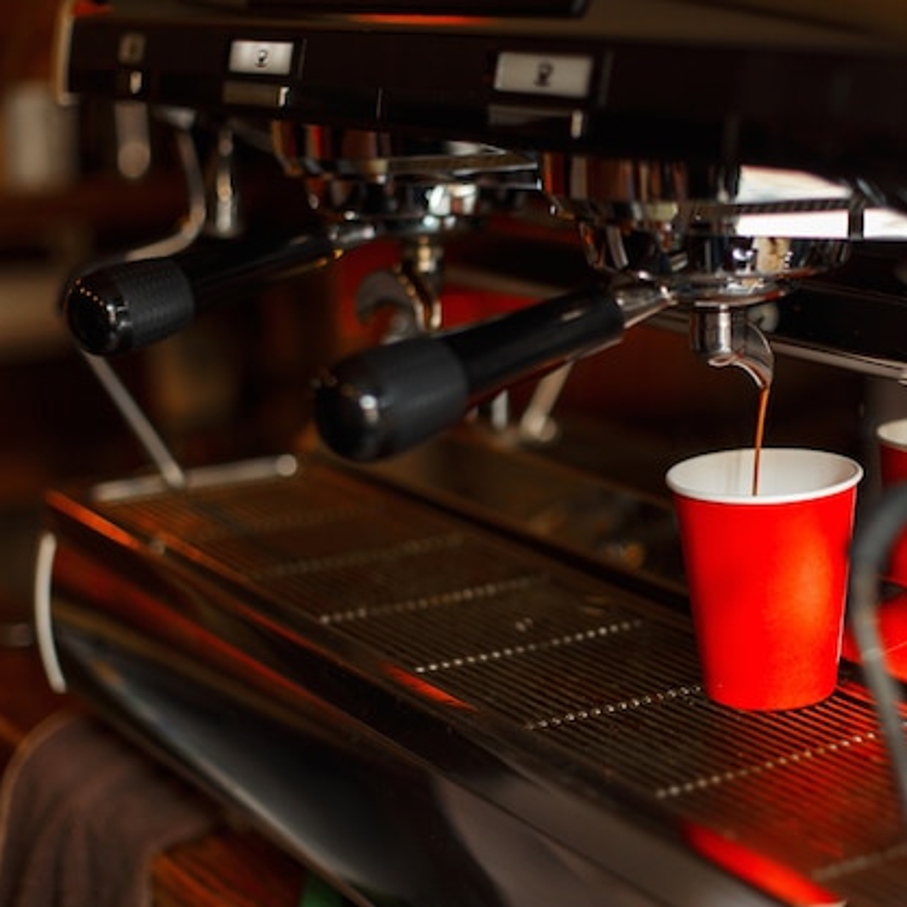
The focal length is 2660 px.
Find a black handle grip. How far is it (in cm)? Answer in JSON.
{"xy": [453, 373], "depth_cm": 92.4}
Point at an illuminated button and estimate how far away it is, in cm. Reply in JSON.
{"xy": [544, 75], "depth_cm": 95.2}
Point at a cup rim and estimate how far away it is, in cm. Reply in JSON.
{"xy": [762, 497], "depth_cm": 100.4}
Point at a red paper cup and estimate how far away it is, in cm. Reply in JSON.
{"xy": [766, 570], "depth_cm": 101.4}
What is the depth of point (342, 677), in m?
1.116
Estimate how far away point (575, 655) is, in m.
1.125
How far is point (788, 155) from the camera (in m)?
0.875
